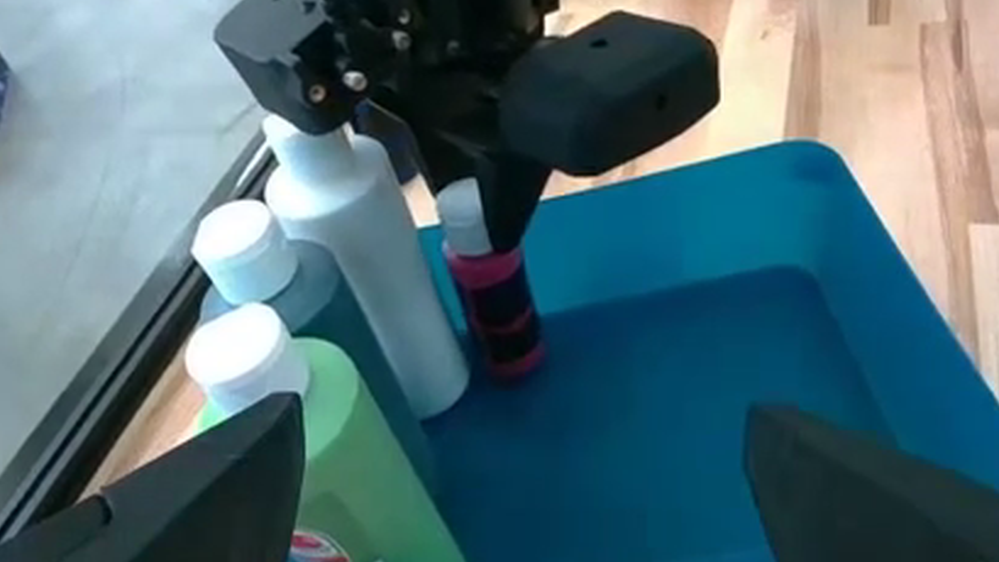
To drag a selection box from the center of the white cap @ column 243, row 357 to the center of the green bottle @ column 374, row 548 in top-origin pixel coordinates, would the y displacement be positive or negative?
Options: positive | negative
positive

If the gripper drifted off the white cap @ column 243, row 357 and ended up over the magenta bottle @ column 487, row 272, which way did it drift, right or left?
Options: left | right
right

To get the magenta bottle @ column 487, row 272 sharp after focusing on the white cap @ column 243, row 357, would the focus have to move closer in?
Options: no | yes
no

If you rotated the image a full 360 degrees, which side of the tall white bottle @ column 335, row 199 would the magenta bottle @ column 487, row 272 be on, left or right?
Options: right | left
right

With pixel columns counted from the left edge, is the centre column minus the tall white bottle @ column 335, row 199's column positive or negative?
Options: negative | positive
positive

